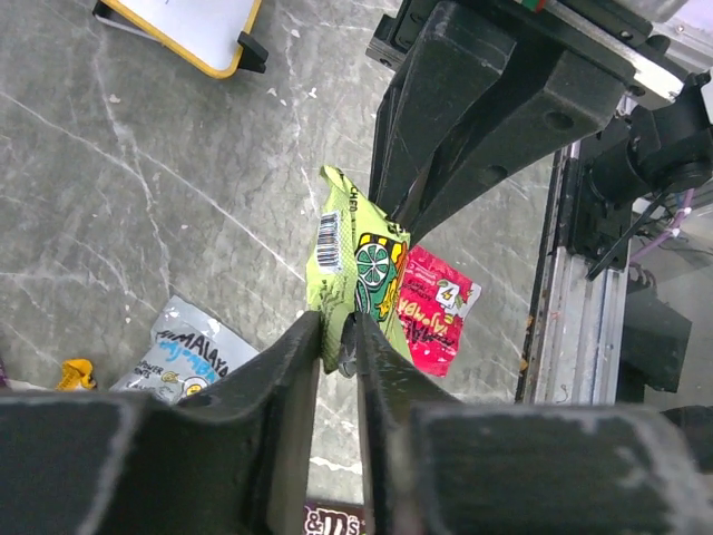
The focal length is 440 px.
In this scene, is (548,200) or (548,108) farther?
(548,200)

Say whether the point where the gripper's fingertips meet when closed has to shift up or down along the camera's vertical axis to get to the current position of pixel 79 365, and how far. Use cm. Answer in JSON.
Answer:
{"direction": "down", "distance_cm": 5.6}

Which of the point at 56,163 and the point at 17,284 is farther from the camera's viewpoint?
the point at 56,163

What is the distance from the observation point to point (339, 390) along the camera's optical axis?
0.39 meters

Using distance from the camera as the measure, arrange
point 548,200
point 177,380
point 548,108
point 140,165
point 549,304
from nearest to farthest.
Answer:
point 548,108
point 177,380
point 140,165
point 549,304
point 548,200

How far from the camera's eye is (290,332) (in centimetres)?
12.0

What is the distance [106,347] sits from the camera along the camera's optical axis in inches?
14.06

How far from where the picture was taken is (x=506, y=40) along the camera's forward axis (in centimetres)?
11.0

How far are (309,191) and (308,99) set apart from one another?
0.10 m

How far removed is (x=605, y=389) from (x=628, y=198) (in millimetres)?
203

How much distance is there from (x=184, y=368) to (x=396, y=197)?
0.821ft

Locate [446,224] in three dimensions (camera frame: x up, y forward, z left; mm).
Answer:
(47, 449, -93)

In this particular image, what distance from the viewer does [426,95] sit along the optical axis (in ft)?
0.42

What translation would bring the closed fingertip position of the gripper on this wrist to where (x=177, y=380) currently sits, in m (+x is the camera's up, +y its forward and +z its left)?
(-0.066, 0.185, 0.138)

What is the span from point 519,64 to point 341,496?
358mm

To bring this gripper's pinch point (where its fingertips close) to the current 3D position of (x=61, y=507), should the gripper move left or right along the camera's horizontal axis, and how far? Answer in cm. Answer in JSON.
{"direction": "left", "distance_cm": 2.1}

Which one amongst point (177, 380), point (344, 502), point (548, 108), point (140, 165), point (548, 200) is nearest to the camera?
point (548, 108)

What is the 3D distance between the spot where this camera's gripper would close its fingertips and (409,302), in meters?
0.27

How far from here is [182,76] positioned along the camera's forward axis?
424 mm

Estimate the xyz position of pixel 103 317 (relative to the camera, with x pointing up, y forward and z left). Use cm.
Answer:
(-3.9, 36.2, 21.1)

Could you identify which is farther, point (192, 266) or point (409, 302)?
point (409, 302)

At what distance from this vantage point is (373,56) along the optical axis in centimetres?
19.3

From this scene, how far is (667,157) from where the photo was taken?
0.38 m

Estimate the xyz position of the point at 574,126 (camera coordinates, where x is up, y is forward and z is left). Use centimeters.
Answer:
(3.9, 11.7, -5.9)

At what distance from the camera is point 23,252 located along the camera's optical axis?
35.9 cm

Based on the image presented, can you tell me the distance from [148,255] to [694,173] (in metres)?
0.48
